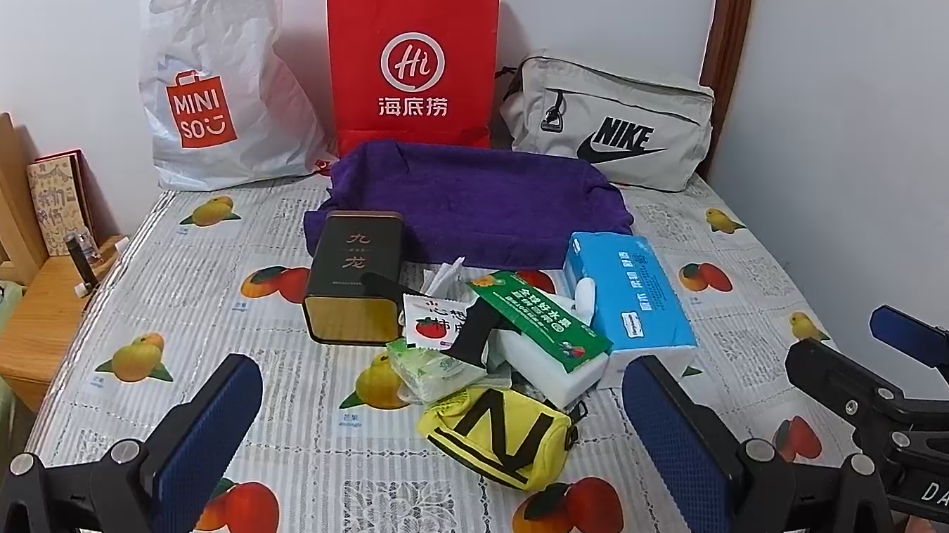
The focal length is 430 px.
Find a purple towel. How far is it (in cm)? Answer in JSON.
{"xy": [465, 201], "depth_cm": 55.7}
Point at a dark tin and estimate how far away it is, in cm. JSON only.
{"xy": [356, 288], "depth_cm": 34.0}
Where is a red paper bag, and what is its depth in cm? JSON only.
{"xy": [412, 57], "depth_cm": 53.8}
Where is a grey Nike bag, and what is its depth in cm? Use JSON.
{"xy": [609, 130], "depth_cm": 59.0}
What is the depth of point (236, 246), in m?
0.464
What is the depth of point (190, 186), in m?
0.541
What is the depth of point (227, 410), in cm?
8.6
